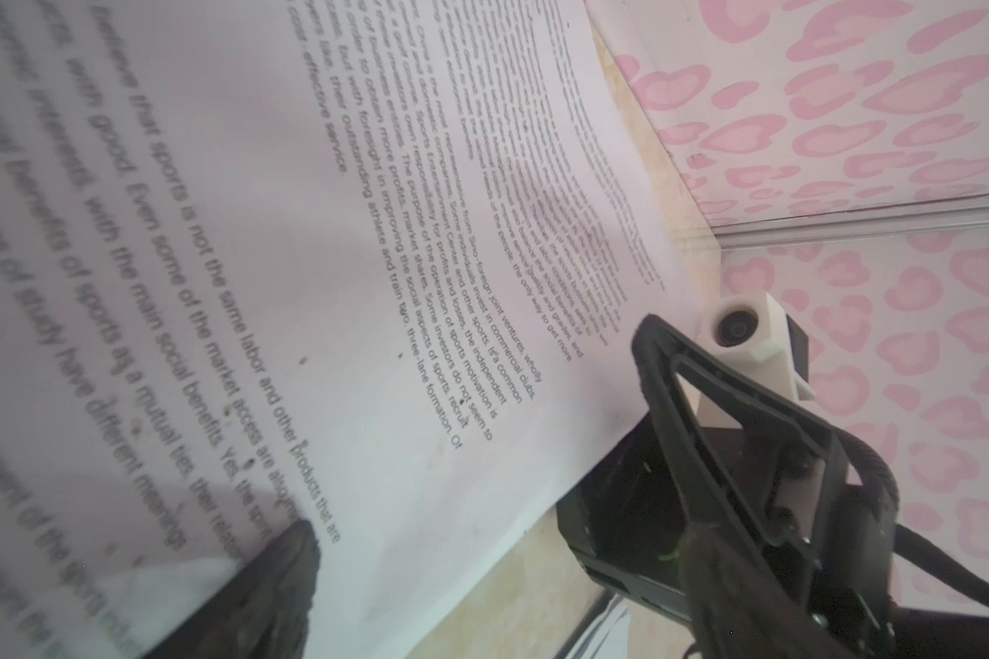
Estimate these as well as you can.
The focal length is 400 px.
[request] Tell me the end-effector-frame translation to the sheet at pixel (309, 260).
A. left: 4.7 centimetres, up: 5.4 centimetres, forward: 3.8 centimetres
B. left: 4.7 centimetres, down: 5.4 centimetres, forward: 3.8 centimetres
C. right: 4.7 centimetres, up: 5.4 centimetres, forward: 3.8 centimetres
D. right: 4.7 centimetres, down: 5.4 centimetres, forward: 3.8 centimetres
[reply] A
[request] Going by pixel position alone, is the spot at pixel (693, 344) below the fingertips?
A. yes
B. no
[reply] B
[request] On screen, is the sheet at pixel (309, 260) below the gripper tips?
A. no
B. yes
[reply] A
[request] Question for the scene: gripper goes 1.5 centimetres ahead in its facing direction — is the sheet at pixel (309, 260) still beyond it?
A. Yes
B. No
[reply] A
